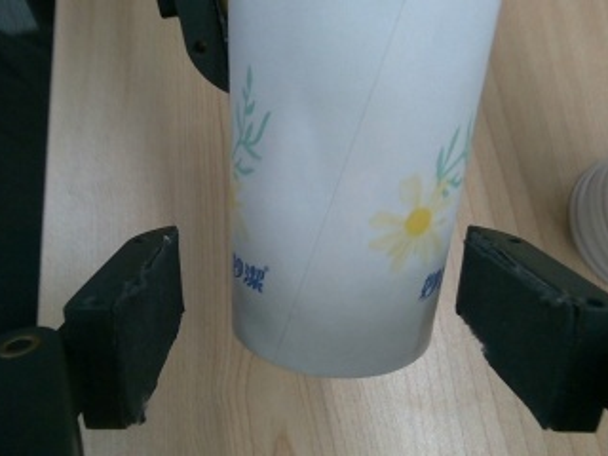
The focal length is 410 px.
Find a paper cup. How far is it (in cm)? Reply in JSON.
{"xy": [356, 80], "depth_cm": 7.6}
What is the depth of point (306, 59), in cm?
7.7
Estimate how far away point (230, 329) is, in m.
0.181
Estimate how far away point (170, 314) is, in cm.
8.9
